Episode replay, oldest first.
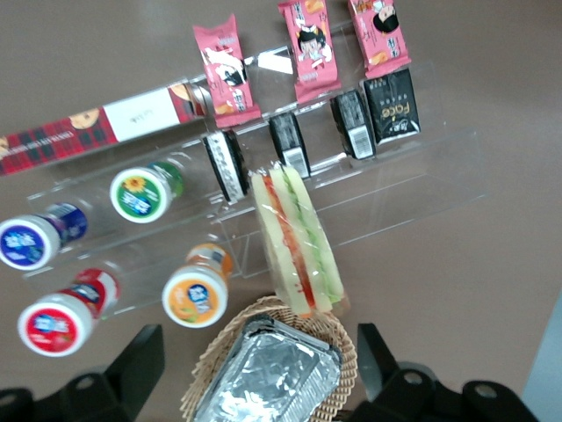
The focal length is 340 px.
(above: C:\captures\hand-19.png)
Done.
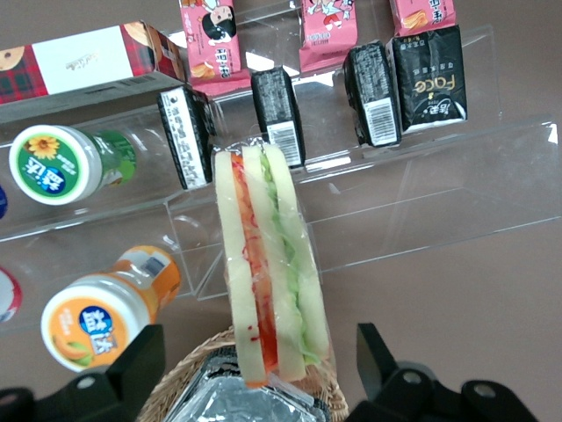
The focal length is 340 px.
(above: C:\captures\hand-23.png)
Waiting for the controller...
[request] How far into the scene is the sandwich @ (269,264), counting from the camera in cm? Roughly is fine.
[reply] Approximately 19 centimetres.
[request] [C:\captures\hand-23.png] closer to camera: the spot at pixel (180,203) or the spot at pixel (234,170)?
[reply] The spot at pixel (234,170).
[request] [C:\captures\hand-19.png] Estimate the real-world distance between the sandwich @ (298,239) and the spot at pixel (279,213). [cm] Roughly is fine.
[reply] 3 centimetres or so.
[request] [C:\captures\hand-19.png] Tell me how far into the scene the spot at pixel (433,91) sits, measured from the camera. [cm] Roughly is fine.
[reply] Maybe 48 centimetres.
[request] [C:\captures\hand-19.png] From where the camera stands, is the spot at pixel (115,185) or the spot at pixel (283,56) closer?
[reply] the spot at pixel (115,185)
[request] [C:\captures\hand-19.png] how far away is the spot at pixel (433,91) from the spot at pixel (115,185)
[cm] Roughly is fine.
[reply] Estimated: 43 centimetres.
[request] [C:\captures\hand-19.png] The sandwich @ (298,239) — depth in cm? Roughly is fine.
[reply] Its depth is about 31 centimetres.
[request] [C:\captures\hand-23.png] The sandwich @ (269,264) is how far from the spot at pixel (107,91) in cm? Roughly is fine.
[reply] Straight line: 23 centimetres.
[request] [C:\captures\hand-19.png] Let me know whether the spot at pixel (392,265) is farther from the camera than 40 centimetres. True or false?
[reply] true
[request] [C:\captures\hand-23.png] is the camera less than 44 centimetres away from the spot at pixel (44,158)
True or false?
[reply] true
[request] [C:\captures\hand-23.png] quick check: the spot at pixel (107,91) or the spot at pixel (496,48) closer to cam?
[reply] the spot at pixel (107,91)
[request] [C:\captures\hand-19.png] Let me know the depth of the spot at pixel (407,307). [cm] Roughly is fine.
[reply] 56 centimetres from the camera.
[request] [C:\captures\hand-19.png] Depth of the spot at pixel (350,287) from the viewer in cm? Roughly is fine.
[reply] About 55 centimetres from the camera.
